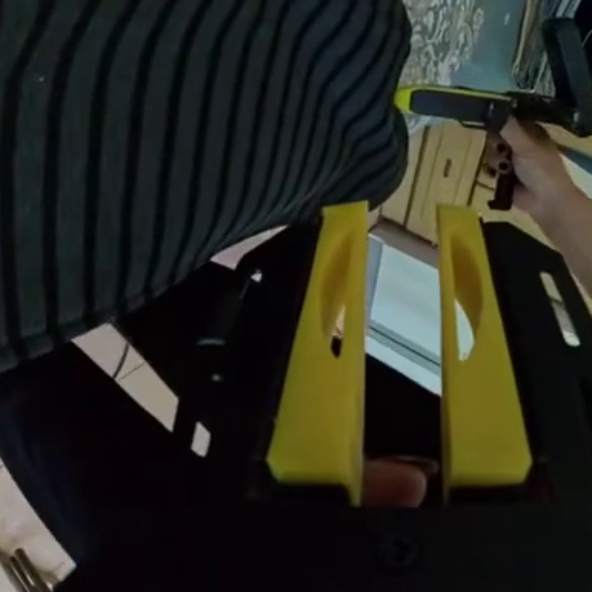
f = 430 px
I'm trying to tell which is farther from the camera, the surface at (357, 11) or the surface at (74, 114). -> the surface at (357, 11)
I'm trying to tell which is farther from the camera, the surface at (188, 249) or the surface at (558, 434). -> the surface at (188, 249)
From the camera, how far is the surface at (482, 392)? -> about 0.07 meters
